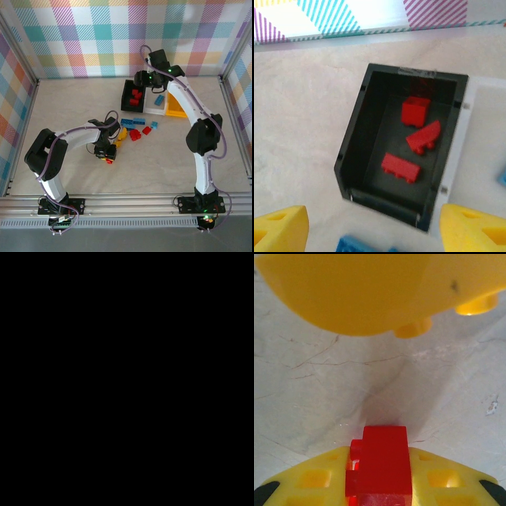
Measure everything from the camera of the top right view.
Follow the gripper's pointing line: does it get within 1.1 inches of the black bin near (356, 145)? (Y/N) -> N
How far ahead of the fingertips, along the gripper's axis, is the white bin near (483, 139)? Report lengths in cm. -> Approx. 18.1 centimetres.
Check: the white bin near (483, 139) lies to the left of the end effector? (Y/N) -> N
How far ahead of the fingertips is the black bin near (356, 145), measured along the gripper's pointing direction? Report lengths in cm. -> 17.6 centimetres along the approach axis.
